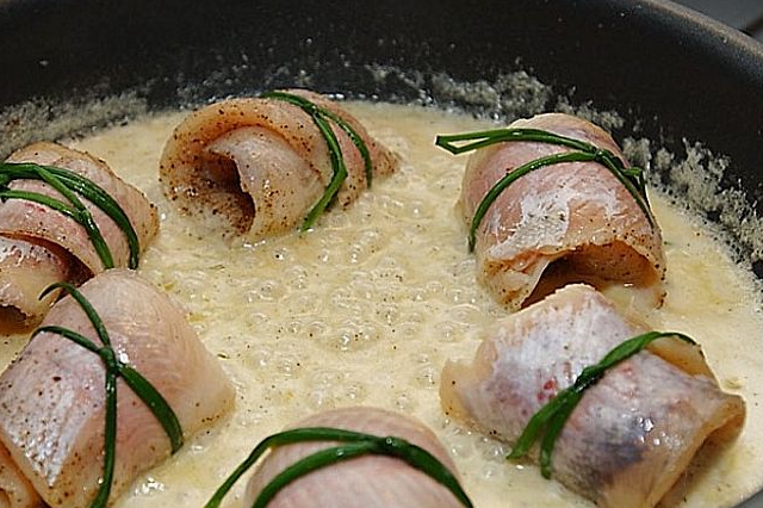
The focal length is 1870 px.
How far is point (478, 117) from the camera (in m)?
0.551
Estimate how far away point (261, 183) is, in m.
0.485
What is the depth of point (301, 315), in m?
0.467
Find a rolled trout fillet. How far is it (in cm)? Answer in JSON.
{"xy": [609, 412], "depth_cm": 40.1}
